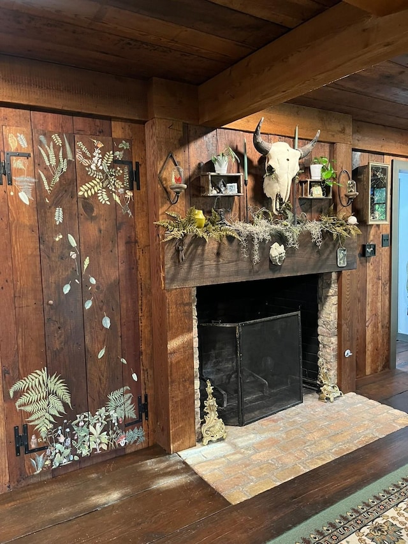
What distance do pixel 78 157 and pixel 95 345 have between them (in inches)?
43.5

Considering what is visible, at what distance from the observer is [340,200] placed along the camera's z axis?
10.8 feet

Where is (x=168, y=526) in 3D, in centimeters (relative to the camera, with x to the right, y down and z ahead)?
(-17, 119, 186)

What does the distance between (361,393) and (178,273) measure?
2.04 metres

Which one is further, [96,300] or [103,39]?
[96,300]

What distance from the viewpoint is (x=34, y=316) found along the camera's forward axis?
7.22ft

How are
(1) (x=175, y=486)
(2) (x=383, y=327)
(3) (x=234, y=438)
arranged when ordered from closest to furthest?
(1) (x=175, y=486), (3) (x=234, y=438), (2) (x=383, y=327)

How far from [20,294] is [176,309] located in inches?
34.8

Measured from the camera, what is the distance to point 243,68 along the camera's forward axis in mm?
2139

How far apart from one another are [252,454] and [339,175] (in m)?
2.26

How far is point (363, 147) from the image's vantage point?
3541mm

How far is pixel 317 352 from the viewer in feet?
11.0

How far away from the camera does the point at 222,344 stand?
281cm

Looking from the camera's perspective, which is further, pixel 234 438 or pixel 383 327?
pixel 383 327

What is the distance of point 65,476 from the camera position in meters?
2.28

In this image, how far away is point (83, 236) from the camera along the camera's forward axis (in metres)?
2.32

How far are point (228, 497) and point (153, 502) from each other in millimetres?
387

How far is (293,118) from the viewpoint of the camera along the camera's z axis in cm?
295

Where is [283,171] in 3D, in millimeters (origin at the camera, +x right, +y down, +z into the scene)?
(539, -679, 2691)

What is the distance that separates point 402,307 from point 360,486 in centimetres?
374

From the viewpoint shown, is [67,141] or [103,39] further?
[67,141]

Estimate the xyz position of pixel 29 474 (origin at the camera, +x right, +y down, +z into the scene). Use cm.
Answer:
(-97, 113, 221)

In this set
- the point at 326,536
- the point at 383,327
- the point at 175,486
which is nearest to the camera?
the point at 326,536
